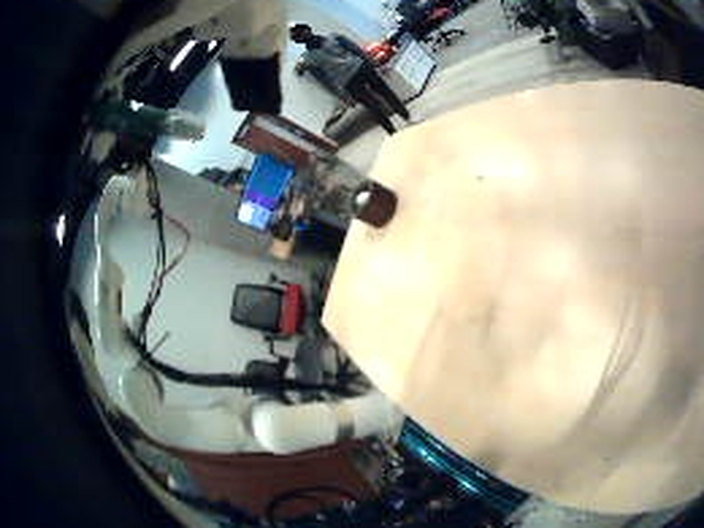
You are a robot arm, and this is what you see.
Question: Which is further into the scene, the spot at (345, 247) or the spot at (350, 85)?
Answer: the spot at (350, 85)

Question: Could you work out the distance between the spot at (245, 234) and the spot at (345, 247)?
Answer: approximately 2.099 m

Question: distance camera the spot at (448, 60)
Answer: approximately 1.708 m

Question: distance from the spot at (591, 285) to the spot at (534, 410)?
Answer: approximately 0.187 m

